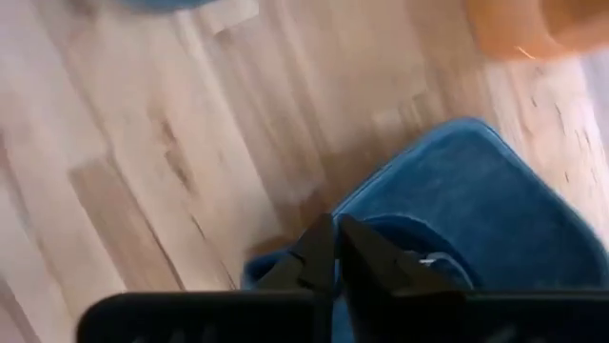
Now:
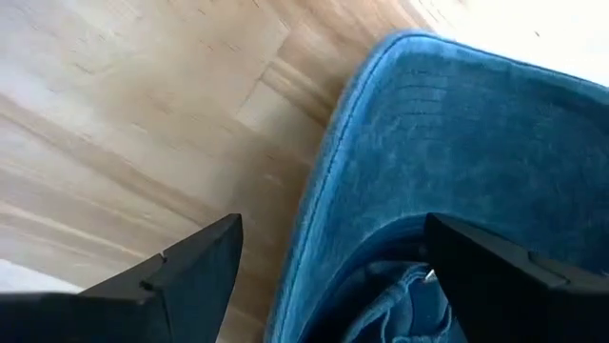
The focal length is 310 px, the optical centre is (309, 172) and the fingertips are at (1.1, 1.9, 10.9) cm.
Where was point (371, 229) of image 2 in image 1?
[403, 213]
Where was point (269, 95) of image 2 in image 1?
[395, 114]
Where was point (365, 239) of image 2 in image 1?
[398, 215]
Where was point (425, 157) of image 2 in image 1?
[455, 198]
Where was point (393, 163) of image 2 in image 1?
[436, 185]
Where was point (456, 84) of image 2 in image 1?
[499, 170]
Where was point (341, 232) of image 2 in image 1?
[385, 198]
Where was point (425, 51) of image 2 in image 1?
[490, 141]
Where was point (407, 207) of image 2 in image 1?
[430, 220]
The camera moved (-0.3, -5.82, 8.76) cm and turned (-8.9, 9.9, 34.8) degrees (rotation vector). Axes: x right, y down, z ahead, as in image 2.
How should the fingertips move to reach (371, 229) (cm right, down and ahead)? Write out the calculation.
In image 1: (403, 213)
Lens distortion: small
Without the rotation = (403, 213) rotated by (8.9, -9.9, -34.8) degrees = (342, 123)
Shift in y = 123 − 229 = -106 px
Pixels from centre = 123 − 172 = -49 px
Depth = (focal length × move down − pixels from centre × move ahead) / shift = (310 × (-5.82) − (-49) × 8.76) / (-106) = (-1804.2 − (-429.24)) / (-106) = -1374.96 / (-106) = 13.0 cm
Right of the camera = (x − centre x) × depth / focal length = (371 − 309) × 13.0 / 310 = 2.6 cm
Down from the camera = (y − centre y) × depth / focal length = (229 − 172) × 13.0 / 310 = 2.4 cm
From the fingertips = (right, down, depth) − fingertips = (2.6, 2.4, 13.0) − (1.1, 1.9, 10.9) = (1.5, 0.5, 2.1) cm
Would the fingertips close on that exact spot? no
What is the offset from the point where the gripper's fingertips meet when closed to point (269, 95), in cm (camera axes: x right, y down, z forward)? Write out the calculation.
In image 1: (395, 114)
Lens distortion: small
Without the rotation = (395, 114) rotated by (8.9, -9.9, -34.8) degrees = (282, 42)
Shift in y = 42 − 95 = -53 px
Pixels from centre = 42 − 172 = -130 px
Depth = (focal length × move down − pixels from centre × move ahead) / shift = (310 × (-5.82) − (-130) × 8.76) / (-53) = (-1804.2 − (-1138.8)) / (-53) = -665.4 / (-53) = 12.6 cm
Right of the camera = (x − centre x) × depth / focal length = (269 − 309) × 12.6 / 310 = -1.6 cm
Down from the camera = (y − centre y) × depth / focal length = (95 − 172) × 12.6 / 310 = -3.1 cm
From the fingertips = (right, down, depth) − fingertips = (-1.6, -3.1, 12.6) − (1.1, 1.9, 10.9) = (-2.7, -5.0, 1.7) cm
Would the fingertips close on that exact spot? no
